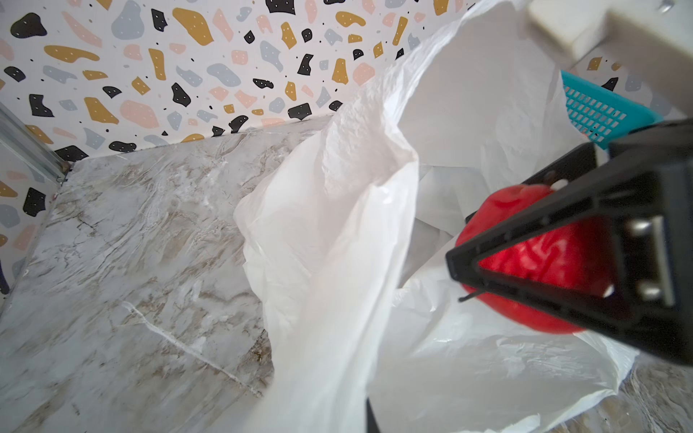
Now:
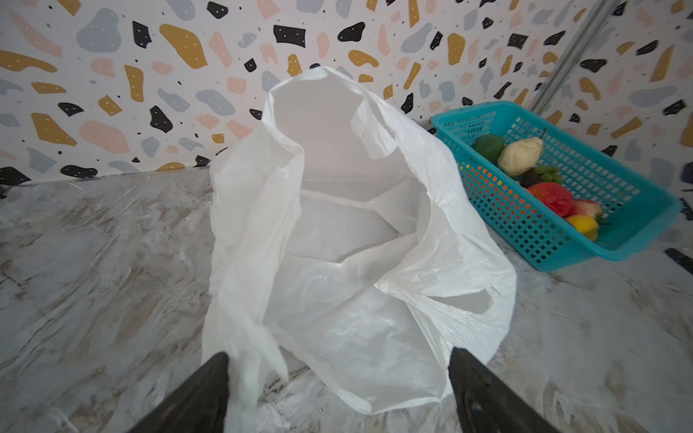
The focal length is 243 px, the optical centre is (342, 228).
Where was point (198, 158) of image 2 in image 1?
[214, 128]
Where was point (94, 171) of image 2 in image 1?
[134, 145]
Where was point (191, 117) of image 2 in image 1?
[205, 91]
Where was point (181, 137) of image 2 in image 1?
[198, 110]
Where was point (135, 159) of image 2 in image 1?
[164, 133]
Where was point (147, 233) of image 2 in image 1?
[178, 187]
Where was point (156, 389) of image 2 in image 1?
[193, 290]
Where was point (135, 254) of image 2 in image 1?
[170, 202]
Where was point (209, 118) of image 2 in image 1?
[219, 90]
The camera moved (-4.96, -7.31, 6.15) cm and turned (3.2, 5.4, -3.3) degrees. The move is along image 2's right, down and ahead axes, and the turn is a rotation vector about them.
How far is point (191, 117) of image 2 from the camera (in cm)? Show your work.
In image 1: (205, 91)
Lens distortion: small, but non-square pixels can throw off triangulation
Depth by eye: about 43.5 cm
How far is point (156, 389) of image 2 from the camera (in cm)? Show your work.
In image 1: (193, 290)
Lens distortion: small, but non-square pixels can throw off triangulation
Depth by eye: about 26.1 cm
